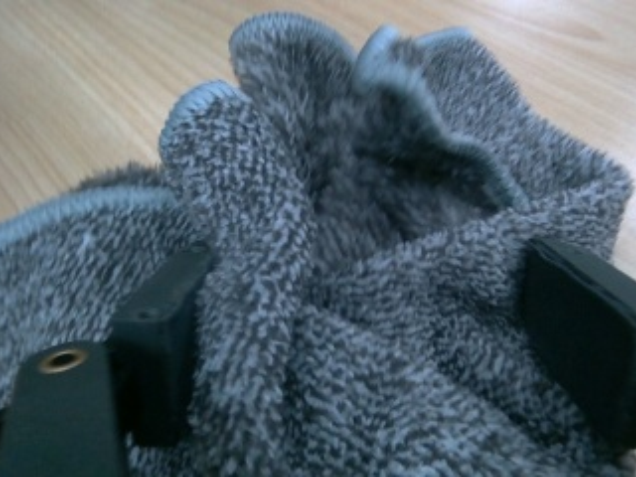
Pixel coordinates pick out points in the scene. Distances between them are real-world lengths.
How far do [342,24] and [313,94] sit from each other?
92 mm

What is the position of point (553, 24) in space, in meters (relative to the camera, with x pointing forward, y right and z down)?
(0.183, 0.104, -0.094)

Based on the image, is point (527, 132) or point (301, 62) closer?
point (301, 62)

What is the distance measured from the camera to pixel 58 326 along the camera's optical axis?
0.296ft

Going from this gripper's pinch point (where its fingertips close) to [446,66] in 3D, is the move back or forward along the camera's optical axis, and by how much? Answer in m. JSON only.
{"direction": "forward", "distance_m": 0.031}

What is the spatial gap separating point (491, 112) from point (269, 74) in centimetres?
7.6

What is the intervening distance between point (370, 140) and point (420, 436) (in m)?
0.080

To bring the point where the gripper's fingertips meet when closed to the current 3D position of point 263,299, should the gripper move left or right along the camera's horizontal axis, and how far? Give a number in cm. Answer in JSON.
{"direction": "left", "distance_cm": 2.5}

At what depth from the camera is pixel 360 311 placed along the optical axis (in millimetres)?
91

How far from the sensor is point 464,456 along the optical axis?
65 millimetres

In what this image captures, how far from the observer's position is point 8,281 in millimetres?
95

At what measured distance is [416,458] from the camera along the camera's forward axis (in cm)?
6.5

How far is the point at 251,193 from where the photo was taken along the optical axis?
91 mm

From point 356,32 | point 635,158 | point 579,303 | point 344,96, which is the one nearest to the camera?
point 579,303

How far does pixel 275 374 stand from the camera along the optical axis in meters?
0.071

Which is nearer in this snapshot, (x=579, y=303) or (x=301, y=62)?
(x=579, y=303)

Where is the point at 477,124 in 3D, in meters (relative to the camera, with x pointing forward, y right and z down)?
(0.136, 0.052, -0.037)

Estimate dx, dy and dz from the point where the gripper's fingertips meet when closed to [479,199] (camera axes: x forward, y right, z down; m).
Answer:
(0.007, 0.030, -0.017)

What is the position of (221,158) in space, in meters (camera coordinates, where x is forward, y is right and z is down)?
(0.093, -0.020, -0.017)

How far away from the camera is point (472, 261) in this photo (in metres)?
0.091

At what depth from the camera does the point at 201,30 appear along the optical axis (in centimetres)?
19.2

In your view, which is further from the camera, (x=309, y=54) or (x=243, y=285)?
(x=309, y=54)

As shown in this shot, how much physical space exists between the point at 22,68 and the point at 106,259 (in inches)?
5.46

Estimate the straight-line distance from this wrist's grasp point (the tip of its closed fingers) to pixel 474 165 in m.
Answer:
0.039

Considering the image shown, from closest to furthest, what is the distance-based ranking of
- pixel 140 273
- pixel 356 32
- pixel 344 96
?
pixel 140 273 < pixel 344 96 < pixel 356 32

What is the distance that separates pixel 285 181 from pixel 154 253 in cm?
3.3

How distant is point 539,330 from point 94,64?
192 mm
